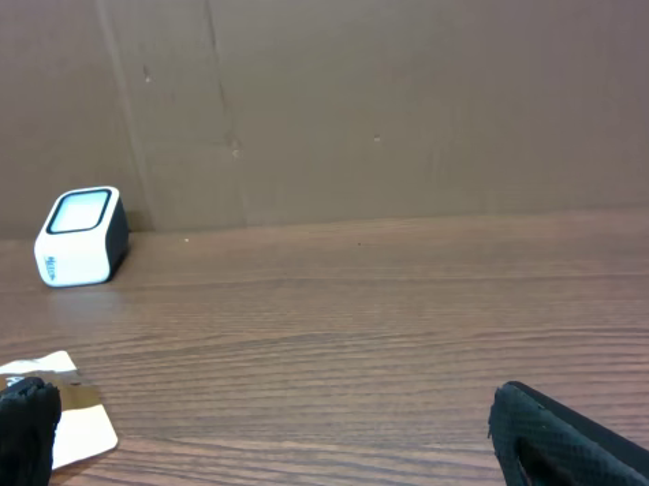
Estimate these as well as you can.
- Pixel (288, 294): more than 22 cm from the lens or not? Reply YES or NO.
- YES
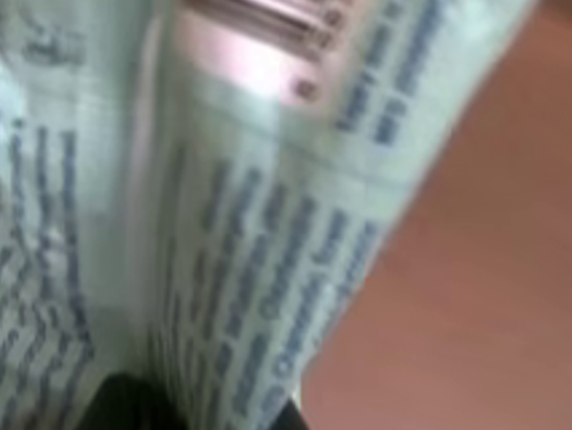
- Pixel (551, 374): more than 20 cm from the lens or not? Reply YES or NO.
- YES
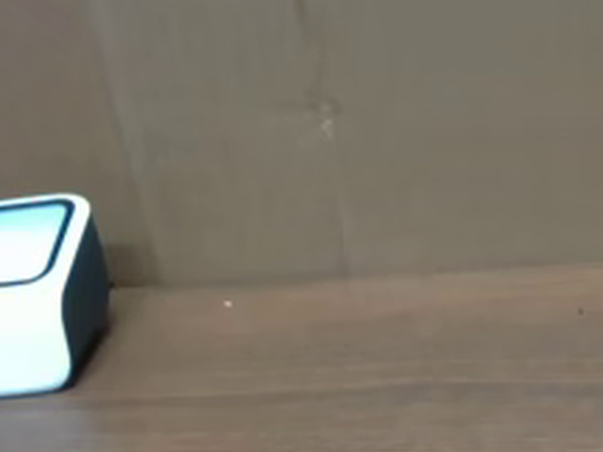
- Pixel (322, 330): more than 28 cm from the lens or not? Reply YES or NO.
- YES
